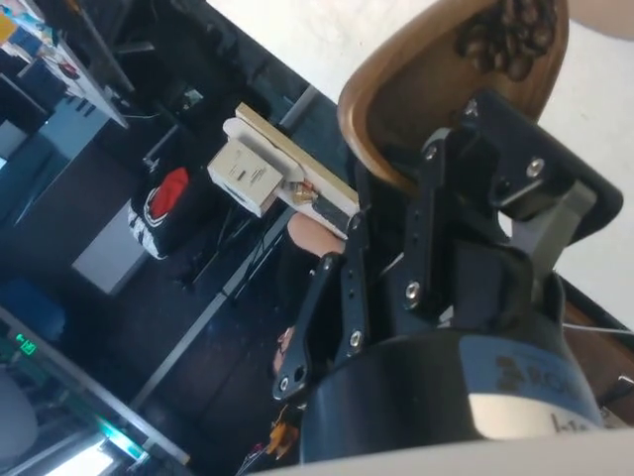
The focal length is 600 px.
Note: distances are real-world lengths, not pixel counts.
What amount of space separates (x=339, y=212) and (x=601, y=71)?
1129 millimetres

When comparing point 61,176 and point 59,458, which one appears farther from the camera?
point 61,176

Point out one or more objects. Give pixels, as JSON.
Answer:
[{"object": "cup", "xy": [436, 89]}]

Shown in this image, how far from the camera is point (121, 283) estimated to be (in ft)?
15.298

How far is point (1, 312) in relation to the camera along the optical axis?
4363 millimetres

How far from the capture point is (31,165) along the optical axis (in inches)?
178.53

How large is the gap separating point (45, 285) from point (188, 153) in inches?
102.46

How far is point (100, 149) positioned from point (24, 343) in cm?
152.7

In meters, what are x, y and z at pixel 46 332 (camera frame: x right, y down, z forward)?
(-2.030, 0.622, 4.510)

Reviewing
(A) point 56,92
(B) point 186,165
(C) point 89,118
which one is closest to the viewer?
(B) point 186,165

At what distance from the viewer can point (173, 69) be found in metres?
2.679

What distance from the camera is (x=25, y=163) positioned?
4.529m

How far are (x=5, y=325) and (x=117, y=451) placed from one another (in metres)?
1.228

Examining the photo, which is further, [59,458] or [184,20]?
[59,458]

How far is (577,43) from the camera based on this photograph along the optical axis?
375mm

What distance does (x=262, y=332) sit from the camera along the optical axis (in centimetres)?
475.1

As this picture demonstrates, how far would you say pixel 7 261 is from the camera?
4.573 m

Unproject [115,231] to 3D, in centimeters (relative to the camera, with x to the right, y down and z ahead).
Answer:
(-156.2, -13.2, 463.0)
